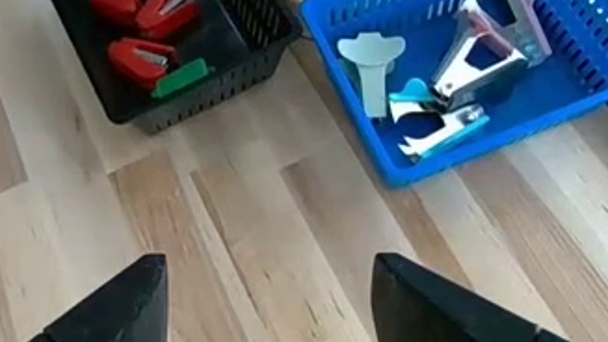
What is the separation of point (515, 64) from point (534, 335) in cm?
30.2

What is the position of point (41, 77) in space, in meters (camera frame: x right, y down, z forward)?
(-0.169, -0.061, 0.370)

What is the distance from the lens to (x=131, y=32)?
378 millimetres

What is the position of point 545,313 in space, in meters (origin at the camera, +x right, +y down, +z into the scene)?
(0.120, 0.072, 0.322)

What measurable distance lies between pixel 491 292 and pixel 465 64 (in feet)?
0.406

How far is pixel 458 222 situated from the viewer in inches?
13.35

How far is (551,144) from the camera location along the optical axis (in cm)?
35.8

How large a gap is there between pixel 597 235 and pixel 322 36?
0.584ft

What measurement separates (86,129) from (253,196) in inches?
4.44

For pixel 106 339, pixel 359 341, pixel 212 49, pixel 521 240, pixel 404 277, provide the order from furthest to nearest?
1. pixel 212 49
2. pixel 521 240
3. pixel 359 341
4. pixel 404 277
5. pixel 106 339

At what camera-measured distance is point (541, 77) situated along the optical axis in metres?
0.368

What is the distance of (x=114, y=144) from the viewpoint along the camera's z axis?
35.3 cm

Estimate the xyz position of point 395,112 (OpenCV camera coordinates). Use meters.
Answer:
(0.048, -0.032, 0.340)

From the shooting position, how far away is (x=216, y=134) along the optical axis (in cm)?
35.6

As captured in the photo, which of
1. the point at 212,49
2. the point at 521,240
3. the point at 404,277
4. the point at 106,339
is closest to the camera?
the point at 106,339

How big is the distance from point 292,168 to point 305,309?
0.265 feet

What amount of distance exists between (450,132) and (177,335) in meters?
0.184

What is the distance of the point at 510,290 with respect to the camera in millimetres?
326

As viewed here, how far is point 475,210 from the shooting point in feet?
1.123

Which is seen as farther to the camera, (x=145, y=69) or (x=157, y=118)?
(x=145, y=69)

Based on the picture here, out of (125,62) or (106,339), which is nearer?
(106,339)

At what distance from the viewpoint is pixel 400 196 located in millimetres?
345

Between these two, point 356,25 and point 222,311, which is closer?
point 222,311
